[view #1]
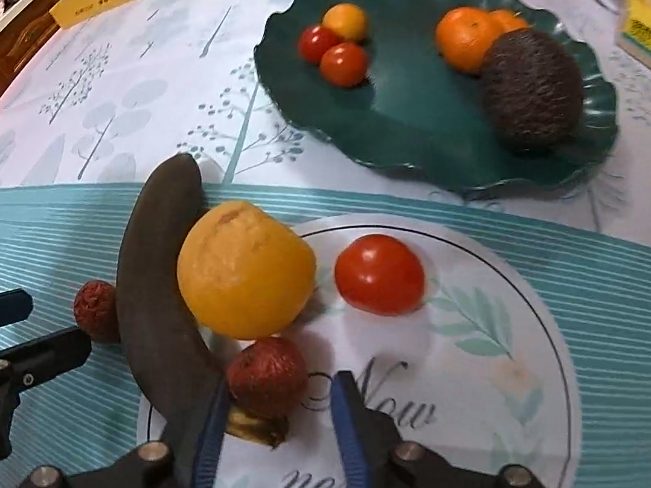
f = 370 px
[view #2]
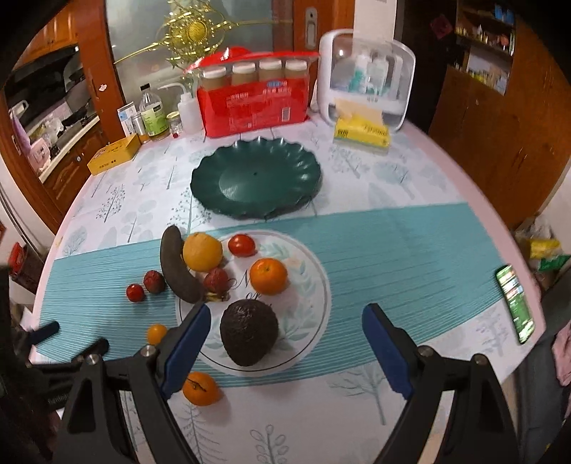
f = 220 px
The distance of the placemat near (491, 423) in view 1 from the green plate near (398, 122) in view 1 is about 0.159 meters.
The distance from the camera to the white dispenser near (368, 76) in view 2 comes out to 0.456 meters.
